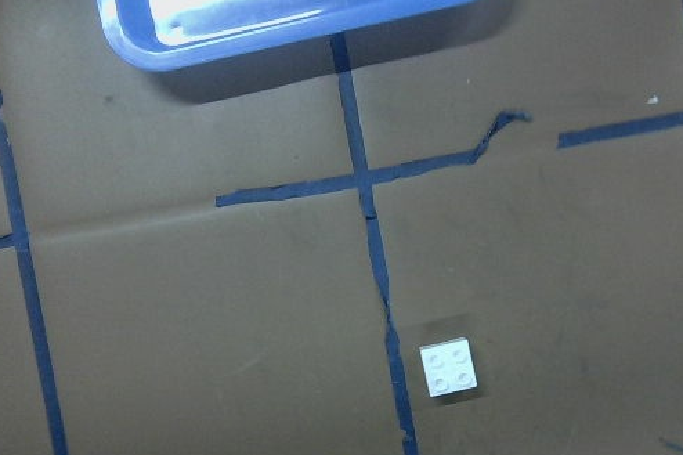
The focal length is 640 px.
(1) If the robot turned its wrist camera as little as possible so that the white block @ [448, 367] just slipped out of view, would it turn right or left?
A: right
B: left
Solution: B: left
(2) Panning which way, right or left, would bring the white block @ [448, 367] through the centre of the view before it exits?
A: left
B: right
Solution: B: right
